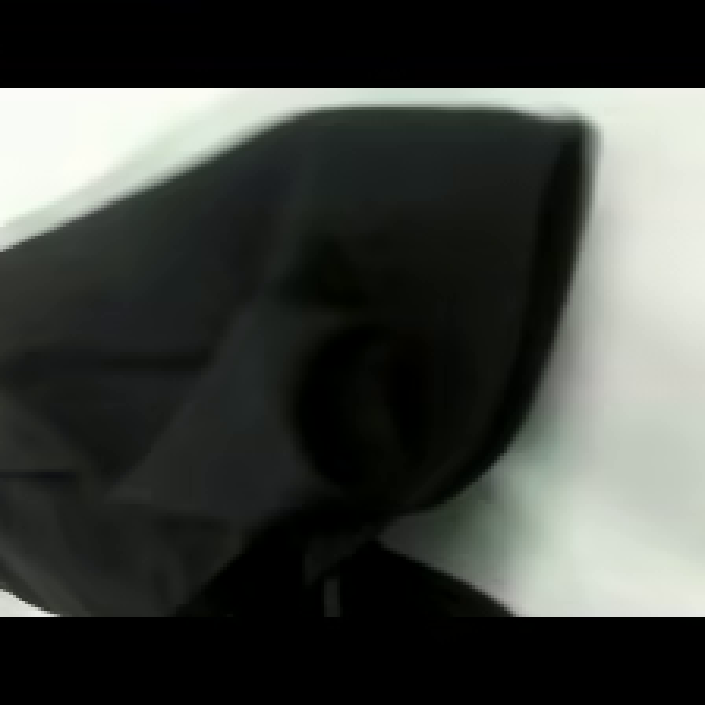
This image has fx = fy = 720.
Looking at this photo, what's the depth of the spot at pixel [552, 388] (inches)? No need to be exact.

Approximately 6in.

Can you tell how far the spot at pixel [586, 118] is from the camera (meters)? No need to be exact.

Approximately 0.13m.

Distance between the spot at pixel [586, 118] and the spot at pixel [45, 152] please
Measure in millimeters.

Approximately 191mm.

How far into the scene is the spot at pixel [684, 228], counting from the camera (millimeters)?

Approximately 120mm.

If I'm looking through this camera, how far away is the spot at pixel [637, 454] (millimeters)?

Approximately 143mm.

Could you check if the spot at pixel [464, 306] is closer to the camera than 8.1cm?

No.

